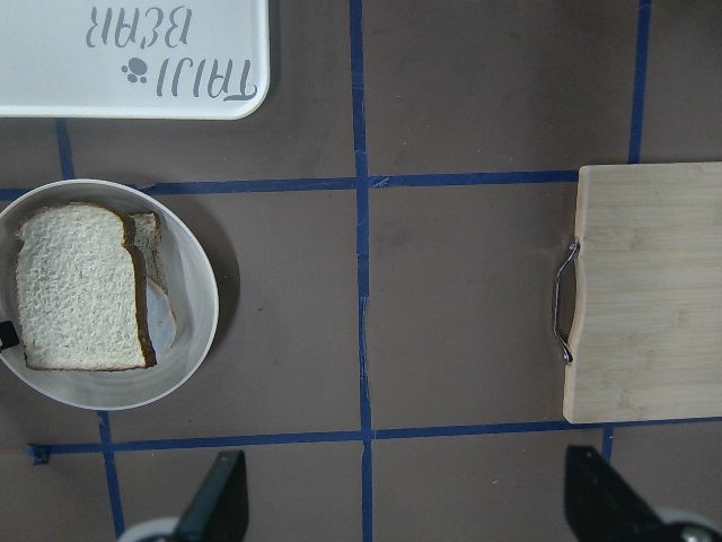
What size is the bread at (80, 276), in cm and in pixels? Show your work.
Real size ≈ 13.4 cm
Endpoints: (72, 203), (91, 369)
Apparent size = √((91 - 72)² + (369 - 203)²) = 167 px
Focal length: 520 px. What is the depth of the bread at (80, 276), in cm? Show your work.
Depth = focal length × real size / apparent size = 520 × 13.4 / 167 = 41.7 cm
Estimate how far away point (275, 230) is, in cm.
45.4
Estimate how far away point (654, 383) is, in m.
0.484
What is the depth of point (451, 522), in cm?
52.5
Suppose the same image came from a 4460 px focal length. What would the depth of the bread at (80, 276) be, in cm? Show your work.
Depth = focal length × real size / apparent size = 4460 × 13.4 / 167 = 357.9 cm
